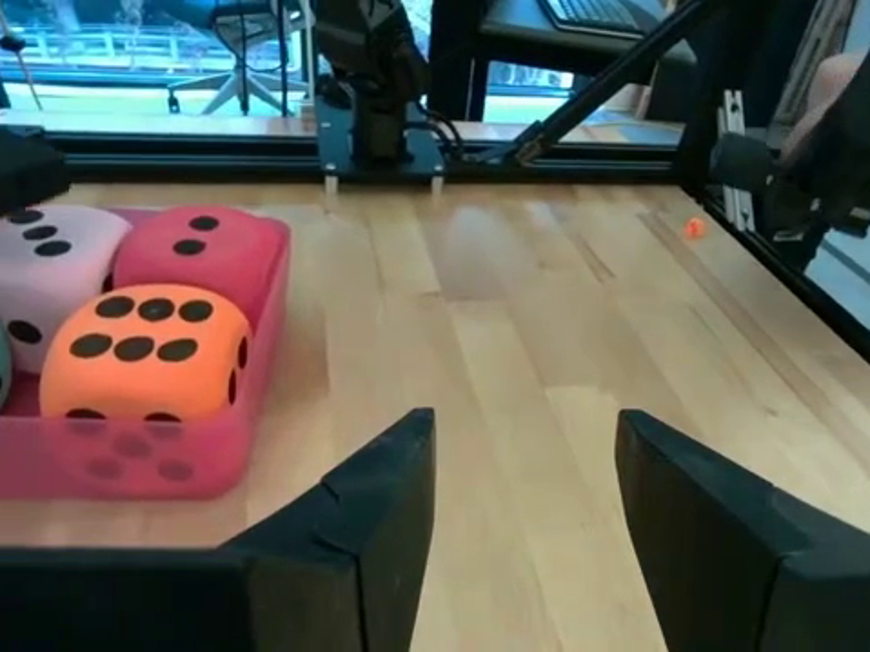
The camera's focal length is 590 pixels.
Left of the end effector or right of it, where's the red tray @ (62, 462)?
Left

Is moving up or moving down in the wrist cam view what aims the gripper at the red tray @ (62, 462)?
Down

what's the forward distance to the red tray @ (62, 462) from the fingertips along the gripper's pointing direction
~14.1 centimeters

